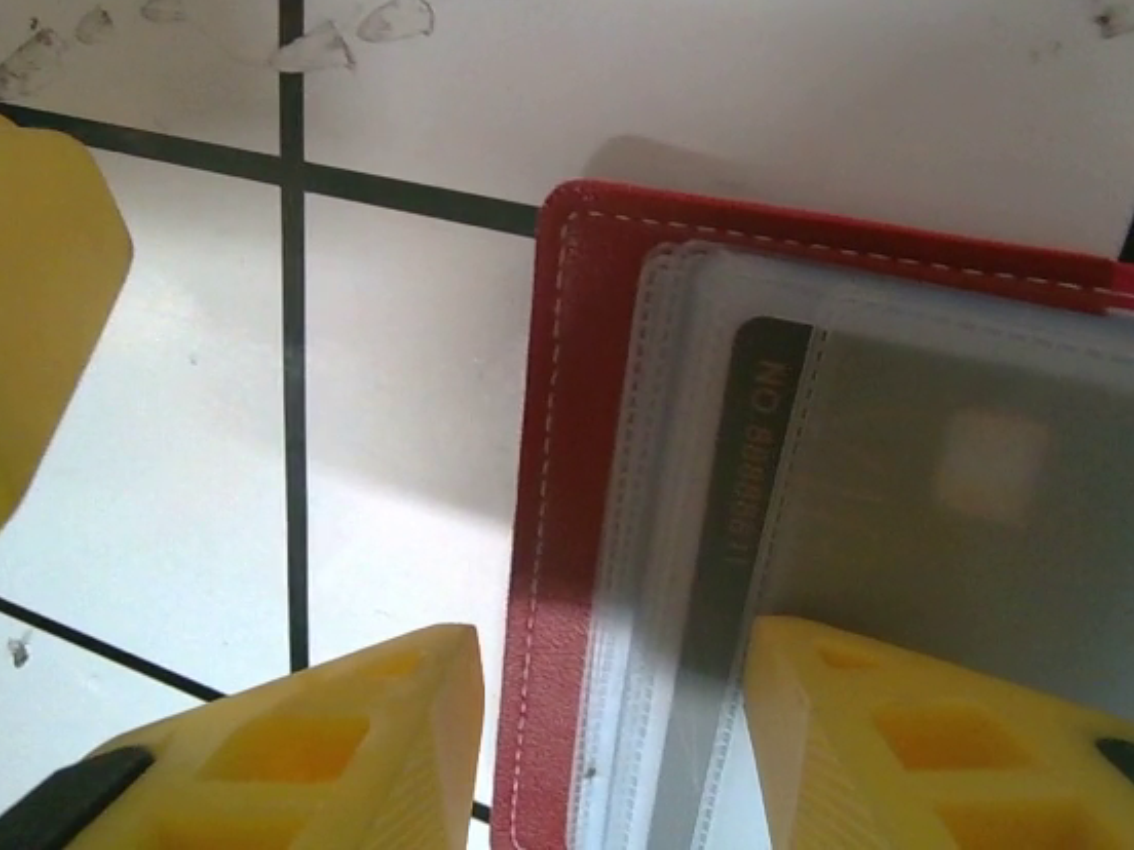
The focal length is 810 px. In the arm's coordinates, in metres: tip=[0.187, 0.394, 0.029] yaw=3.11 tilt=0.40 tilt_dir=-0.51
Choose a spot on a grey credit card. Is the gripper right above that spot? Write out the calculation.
Grey credit card: pixel (970, 501)
Spot straight below the gripper: (639, 627)
Gap right in the picture ≈ 0.035 m
Gap up in the picture ≈ 0.022 m
Picture right, in the arm's axes = (cos(yaw), sin(yaw)) = (cos(3.11), sin(3.11)) = (-1.000, 0.032)
Picture up, in the arm's axes = (-sin(yaw), cos(yaw)) = (-0.032, -1.000)
Move = gap right × picture right + gap up × picture up = 0.035 × (-1.000, 0.032) + 0.022 × (-0.032, -1.000) = (-0.036, -0.021) m
Target = tip + move = (0.187, 0.394) + (-0.036, -0.021) = (0.151, 0.373) m
Length of the move = √((-0.036)² + (-0.021)²) = 0.042 m
Lined up (within 0.02 m)? 0.042 ≥ 0.02, so no
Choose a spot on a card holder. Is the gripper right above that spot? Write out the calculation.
Card holder: pixel (555, 481)
Spot straight below the gripper: (639, 627)
Gap right in the picture ≈ -0.011 m
Gap up in the picture ≈ 0.018 m
Picture right, in the arm's axes = (cos(yaw), sin(yaw)) = (cos(3.11), sin(3.11)) = (-1.000, 0.032)
Picture up, in the arm's axes = (-sin(yaw), cos(yaw)) = (-0.032, -1.000)
Move = gap right × picture right + gap up × picture up = -0.011 × (-1.000, 0.032) + 0.018 × (-0.032, -1.000) = (0.010, -0.018) m
Target = tip + move = (0.187, 0.394) + (0.010, -0.018) = (0.197, 0.376) m
Length of the move = √(0.010² + (-0.018)²) = 0.021 m
Lined up (within 0.02 m)? 0.021 ≥ 0.02, so no
